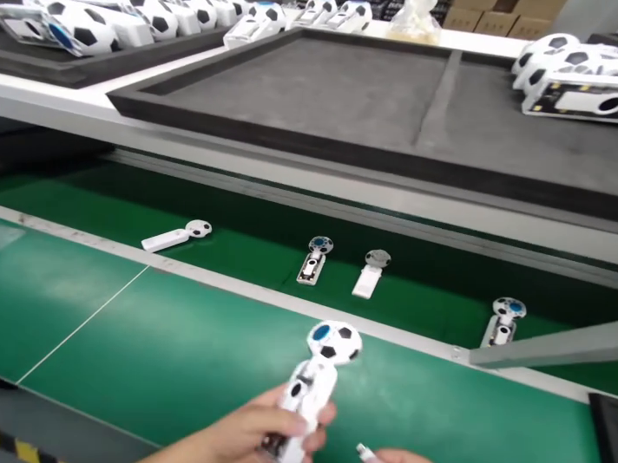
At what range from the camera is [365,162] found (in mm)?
216

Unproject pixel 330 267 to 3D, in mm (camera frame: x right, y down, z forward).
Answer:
(61, 131, 747)

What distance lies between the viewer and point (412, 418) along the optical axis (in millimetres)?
492

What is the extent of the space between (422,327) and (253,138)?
0.637m

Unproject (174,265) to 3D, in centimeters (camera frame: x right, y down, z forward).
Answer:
(-34.6, 11.8, 71.9)

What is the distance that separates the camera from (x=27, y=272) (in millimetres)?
712

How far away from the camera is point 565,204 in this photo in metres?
0.186

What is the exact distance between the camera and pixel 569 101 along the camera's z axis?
27.6 cm

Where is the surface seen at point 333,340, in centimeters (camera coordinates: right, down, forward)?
(2.9, 16.9, 31.3)

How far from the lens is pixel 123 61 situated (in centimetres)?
33.1

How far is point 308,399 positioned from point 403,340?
15.07 inches

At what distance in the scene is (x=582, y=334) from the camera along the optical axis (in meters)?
0.333

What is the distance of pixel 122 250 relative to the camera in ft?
2.433

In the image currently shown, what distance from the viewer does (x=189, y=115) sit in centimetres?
23.9

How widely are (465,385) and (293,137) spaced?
67.4 cm
